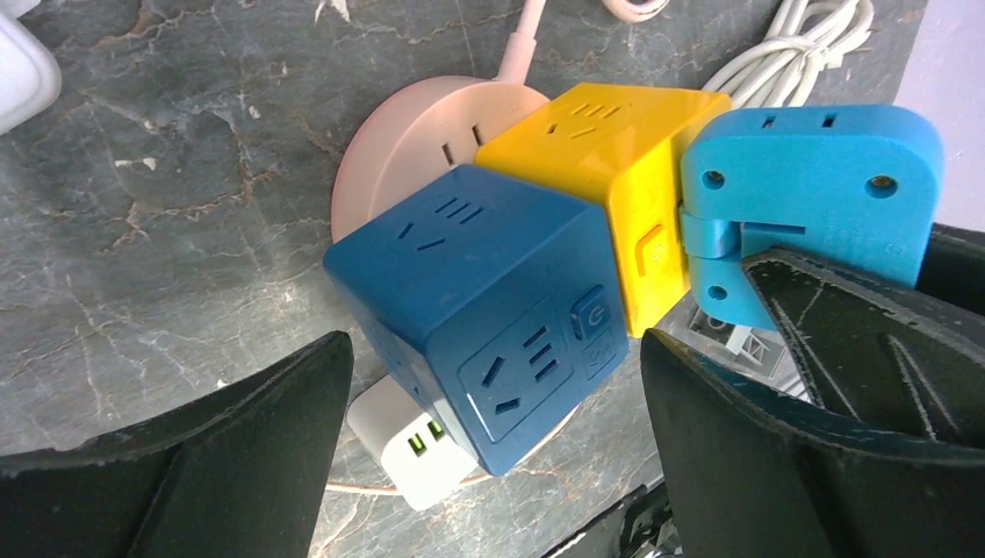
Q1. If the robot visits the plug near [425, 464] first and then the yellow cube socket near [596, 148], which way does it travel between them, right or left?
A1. right

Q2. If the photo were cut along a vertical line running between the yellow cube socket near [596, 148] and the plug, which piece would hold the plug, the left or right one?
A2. left

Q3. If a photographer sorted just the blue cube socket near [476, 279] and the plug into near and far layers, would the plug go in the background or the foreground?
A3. the background

